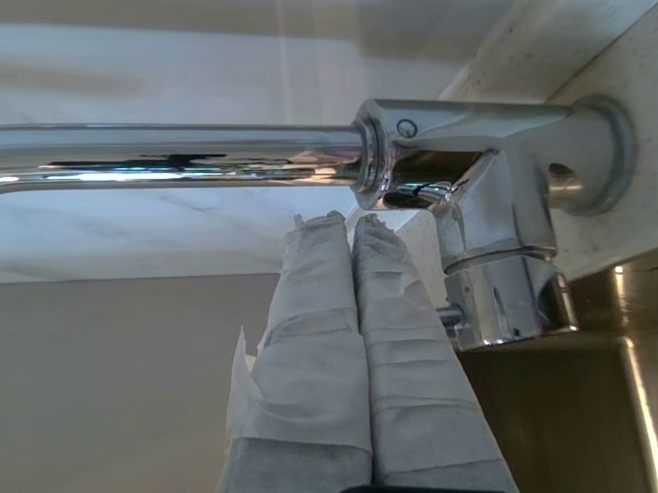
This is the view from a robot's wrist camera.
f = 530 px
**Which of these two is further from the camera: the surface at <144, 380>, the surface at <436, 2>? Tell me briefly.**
The surface at <144, 380> is the farther one.

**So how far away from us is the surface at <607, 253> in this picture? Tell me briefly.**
About 0.247 m.

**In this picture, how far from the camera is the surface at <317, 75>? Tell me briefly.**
Depth: 0.268 m.

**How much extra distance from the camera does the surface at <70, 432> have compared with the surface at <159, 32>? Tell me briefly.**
Looks like 0.305 m.

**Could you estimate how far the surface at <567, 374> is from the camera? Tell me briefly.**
Approximately 0.493 m.

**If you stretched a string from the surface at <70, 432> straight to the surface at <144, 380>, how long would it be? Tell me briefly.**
Somewhere around 0.091 m.

